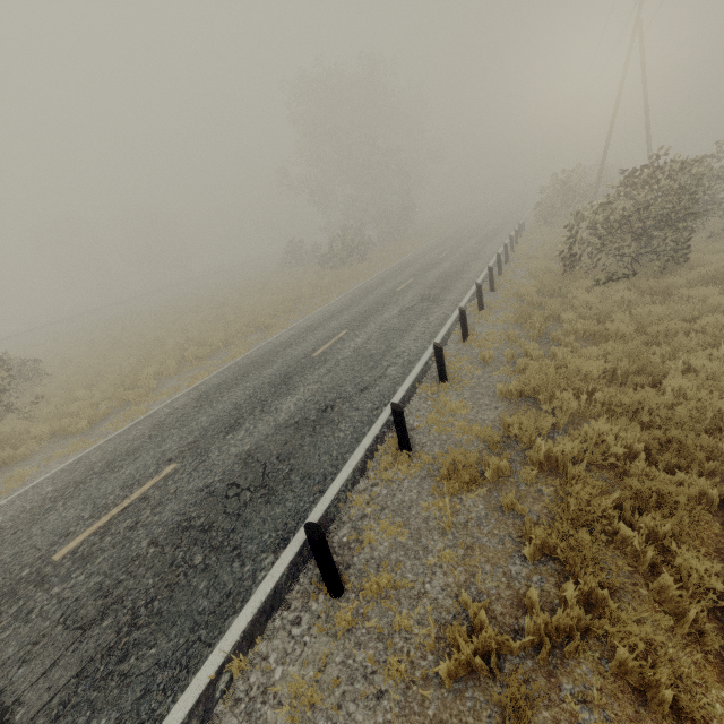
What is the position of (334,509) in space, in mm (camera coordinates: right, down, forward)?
(-418, 2227, 5461)

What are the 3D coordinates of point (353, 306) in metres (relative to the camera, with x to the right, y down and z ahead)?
(-0.38, -2.54, 16.39)

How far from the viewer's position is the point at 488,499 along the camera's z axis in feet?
16.8

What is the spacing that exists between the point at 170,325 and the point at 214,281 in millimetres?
24018

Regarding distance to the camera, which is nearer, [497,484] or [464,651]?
[464,651]

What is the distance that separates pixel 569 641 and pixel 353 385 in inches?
248

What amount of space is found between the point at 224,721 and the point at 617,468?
562 cm

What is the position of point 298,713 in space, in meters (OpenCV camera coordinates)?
(-0.59, 3.25, 3.35)

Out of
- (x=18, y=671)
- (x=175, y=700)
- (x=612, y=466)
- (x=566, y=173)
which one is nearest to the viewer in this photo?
(x=175, y=700)

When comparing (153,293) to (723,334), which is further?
(153,293)

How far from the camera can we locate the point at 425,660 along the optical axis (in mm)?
3512

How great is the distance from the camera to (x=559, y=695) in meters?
3.08

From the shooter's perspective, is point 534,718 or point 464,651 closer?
point 534,718

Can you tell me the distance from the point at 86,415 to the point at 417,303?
12.0 m

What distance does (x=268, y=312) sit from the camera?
19188mm

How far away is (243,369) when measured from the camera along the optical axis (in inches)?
468

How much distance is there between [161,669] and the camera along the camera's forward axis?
12.5 ft

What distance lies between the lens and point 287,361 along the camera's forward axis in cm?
1148

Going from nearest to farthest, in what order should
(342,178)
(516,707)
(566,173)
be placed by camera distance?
1. (516,707)
2. (566,173)
3. (342,178)

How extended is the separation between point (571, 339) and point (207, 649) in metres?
8.86

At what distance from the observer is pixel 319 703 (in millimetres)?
3359
